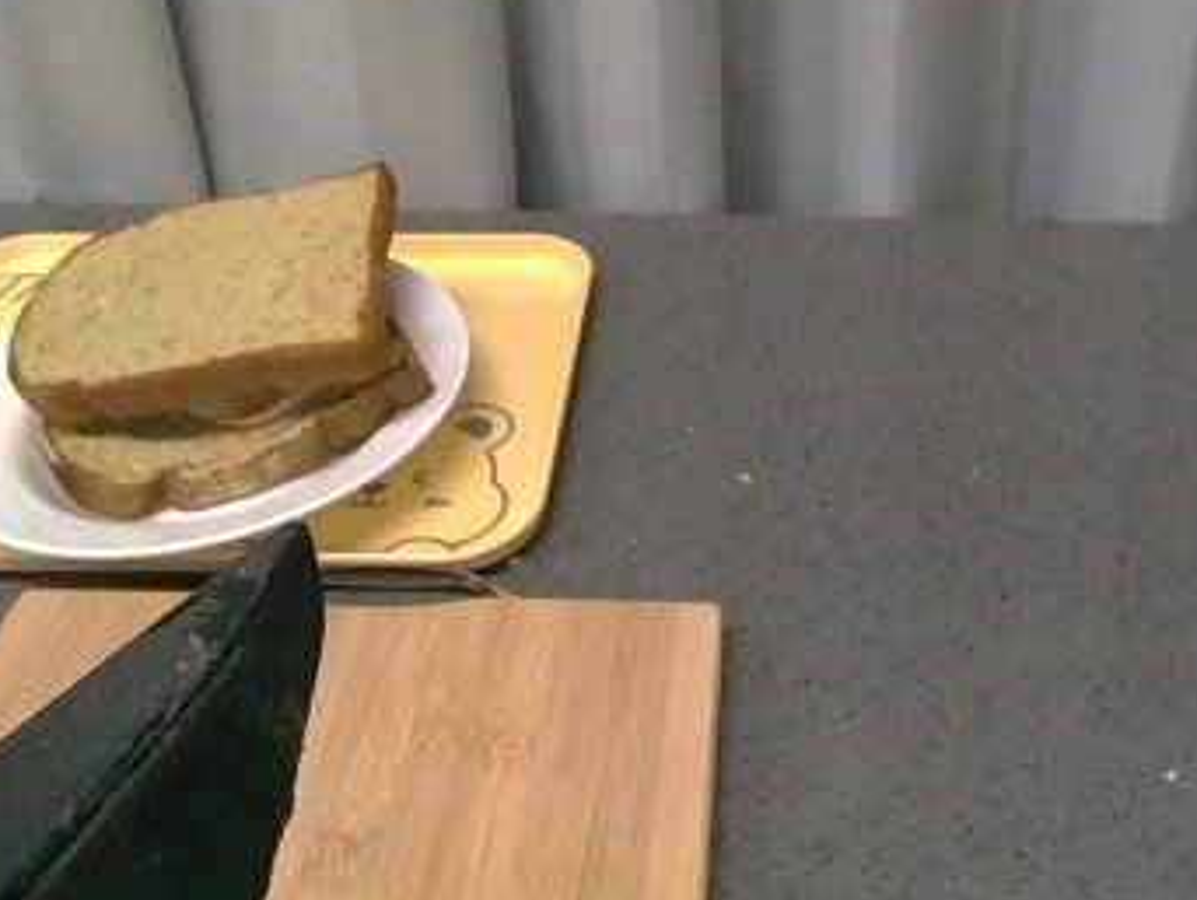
Is the breadth of the sandwich @ (208, 351) smaller than 20 cm?
Answer: Yes
Which is further off, the sandwich @ (208, 351) or the cutting board @ (488, 894)? Tell me briefly.
Answer: The sandwich, it's more distant.
I need the actual distance from the sandwich @ (208, 351) to the cutting board @ (488, 894), not the on-screen one. (in cm) Tell me briefly.
Answer: Approximately 21.7 cm.
